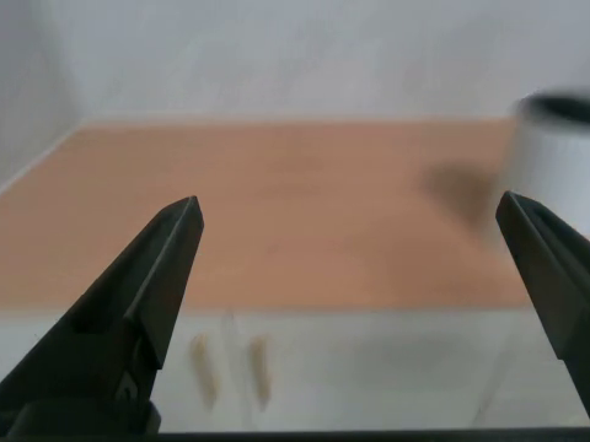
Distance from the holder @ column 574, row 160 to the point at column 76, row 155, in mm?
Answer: Approx. 859 millimetres
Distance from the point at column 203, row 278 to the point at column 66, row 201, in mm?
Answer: Approx. 329 millimetres
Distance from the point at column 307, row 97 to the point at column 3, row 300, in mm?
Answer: Approx. 697 millimetres
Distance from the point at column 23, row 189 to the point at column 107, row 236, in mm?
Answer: Approx. 250 millimetres
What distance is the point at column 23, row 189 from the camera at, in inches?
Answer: Approx. 28.7 inches
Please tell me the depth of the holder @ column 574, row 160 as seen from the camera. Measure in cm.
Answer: Approx. 41.4 centimetres
